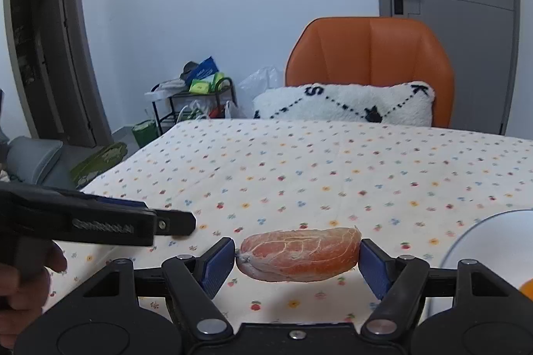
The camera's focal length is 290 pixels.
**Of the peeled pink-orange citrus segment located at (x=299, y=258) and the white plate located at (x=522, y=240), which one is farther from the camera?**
The white plate.

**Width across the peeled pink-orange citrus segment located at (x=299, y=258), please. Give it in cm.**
About 2.5 cm.

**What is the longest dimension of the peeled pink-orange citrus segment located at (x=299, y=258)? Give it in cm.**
About 5.6 cm.

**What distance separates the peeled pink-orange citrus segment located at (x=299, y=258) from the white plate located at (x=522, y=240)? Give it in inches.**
About 7.1 in.

